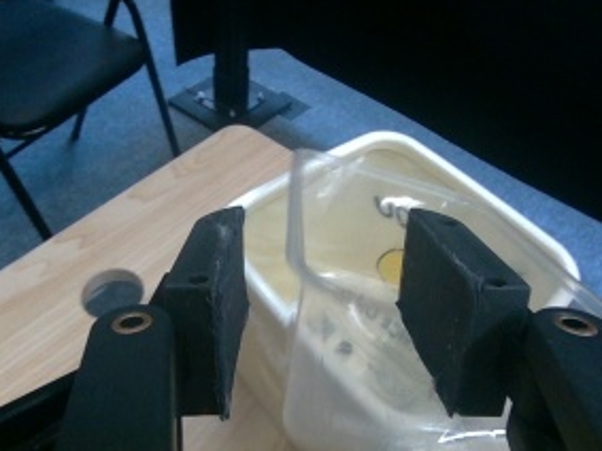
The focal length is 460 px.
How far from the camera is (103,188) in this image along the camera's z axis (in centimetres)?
127.1

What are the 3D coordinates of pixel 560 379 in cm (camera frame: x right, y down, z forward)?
(3.4, 2.0, 6.2)

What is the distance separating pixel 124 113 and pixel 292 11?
640 mm

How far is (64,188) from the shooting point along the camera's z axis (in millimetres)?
1253

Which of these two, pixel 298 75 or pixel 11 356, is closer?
pixel 11 356

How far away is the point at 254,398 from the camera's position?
13.09 inches

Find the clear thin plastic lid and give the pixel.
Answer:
(364, 328)

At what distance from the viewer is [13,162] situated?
4.233ft

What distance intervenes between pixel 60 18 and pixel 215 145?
734 millimetres

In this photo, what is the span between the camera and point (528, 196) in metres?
1.41

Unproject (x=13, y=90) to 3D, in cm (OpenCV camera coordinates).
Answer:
(-51.3, -24.1, 80.3)

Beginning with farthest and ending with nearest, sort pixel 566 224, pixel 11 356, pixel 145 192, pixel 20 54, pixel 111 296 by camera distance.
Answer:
pixel 566 224, pixel 20 54, pixel 145 192, pixel 111 296, pixel 11 356

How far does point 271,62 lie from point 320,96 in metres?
0.26

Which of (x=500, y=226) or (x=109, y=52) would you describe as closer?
(x=500, y=226)

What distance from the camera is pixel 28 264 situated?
0.38m

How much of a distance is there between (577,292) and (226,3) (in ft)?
4.19

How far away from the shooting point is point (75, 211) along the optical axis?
1.20 m

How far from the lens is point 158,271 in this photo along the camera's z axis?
0.39m
